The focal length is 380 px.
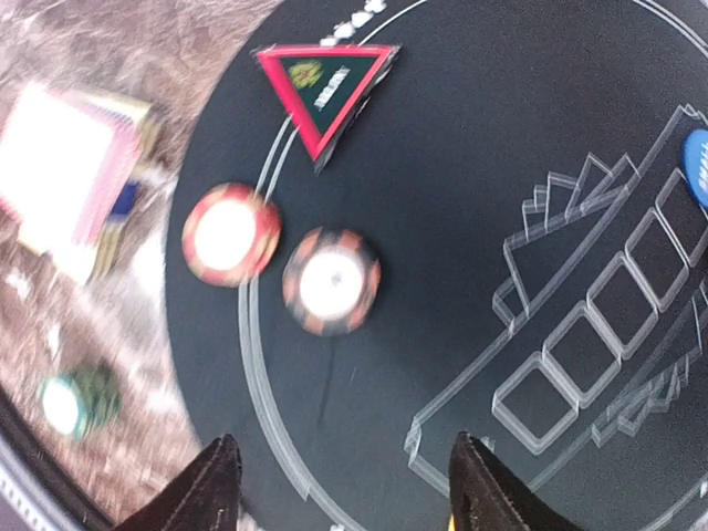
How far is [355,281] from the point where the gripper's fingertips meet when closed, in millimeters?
82

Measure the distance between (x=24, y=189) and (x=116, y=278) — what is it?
0.239ft

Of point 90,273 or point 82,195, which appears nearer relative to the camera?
point 82,195

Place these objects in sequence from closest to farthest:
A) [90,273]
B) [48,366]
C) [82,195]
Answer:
[82,195] < [90,273] < [48,366]

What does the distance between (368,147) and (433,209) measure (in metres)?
0.041

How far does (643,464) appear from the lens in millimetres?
169

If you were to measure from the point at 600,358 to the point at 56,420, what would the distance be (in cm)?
30.3

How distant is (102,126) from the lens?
140 mm

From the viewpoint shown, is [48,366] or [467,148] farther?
[48,366]

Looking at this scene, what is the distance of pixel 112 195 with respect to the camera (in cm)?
15.6

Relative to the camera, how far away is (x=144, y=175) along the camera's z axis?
17.8 cm

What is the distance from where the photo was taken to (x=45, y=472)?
200mm

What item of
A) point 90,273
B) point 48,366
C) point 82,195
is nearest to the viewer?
point 82,195

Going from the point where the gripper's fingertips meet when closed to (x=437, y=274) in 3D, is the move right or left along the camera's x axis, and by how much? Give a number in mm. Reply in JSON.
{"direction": "right", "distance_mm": 42}

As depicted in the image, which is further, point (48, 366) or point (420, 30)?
point (48, 366)

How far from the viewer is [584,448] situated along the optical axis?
0.171m

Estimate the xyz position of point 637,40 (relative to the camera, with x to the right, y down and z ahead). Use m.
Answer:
(0.176, -0.135, 0.151)

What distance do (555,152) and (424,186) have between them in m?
0.071

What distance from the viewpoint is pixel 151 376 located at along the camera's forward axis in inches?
7.31

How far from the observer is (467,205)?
0.546 feet

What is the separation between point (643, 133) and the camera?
15.6cm

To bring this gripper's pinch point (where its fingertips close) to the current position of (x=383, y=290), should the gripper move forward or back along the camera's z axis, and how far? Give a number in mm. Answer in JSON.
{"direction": "forward", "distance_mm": 78}

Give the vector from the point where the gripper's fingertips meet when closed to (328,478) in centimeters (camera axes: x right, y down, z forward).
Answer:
(-0.9, 6.1, 8.7)

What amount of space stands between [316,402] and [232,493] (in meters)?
0.094

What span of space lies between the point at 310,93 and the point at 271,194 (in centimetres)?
5.0

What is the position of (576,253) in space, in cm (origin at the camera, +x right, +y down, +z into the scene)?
(11.6, -0.6, 16.4)

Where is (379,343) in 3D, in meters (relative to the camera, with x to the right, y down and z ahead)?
(0.017, 0.036, 0.174)
